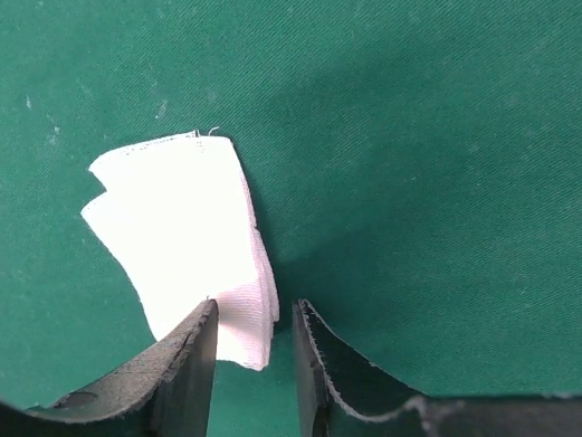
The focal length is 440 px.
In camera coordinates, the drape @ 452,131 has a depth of 0.118 metres.
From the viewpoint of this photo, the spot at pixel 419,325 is 0.142 metres away.
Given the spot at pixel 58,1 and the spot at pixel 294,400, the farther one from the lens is the spot at pixel 294,400.
